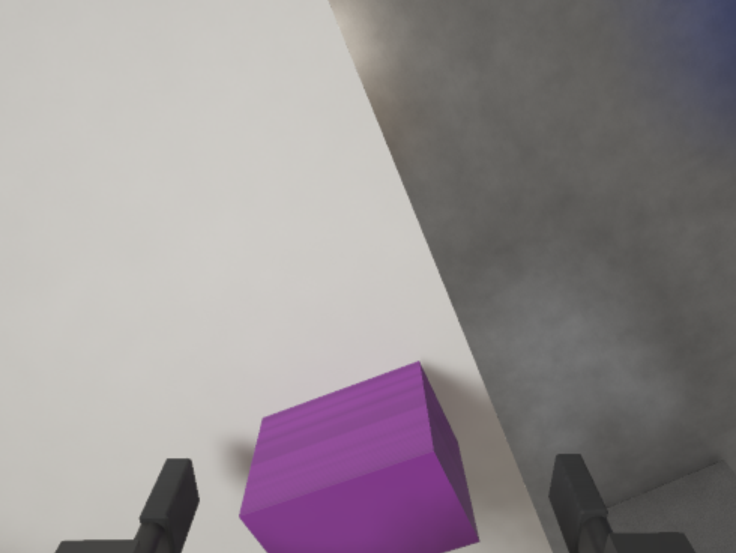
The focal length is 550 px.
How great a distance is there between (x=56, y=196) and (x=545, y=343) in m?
1.129

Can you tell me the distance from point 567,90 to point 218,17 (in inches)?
36.74

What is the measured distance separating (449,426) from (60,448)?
0.111 meters

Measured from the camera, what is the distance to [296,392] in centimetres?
15.0

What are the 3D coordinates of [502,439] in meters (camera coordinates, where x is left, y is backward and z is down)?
(-0.039, -0.159, 0.048)

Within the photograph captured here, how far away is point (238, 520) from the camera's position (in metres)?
0.172

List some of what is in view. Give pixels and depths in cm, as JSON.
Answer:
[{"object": "block", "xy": [358, 483], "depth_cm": 12.0}]

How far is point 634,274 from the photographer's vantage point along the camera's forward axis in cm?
108.0

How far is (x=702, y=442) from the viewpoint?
127.8 centimetres

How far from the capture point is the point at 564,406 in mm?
1225

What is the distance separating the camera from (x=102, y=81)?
0.115 metres

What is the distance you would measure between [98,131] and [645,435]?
4.612 ft

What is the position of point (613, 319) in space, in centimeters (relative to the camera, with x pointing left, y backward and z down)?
(-51.0, -112.6, 8.9)

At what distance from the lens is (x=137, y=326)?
14.1 centimetres

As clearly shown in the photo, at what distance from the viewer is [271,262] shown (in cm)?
13.3
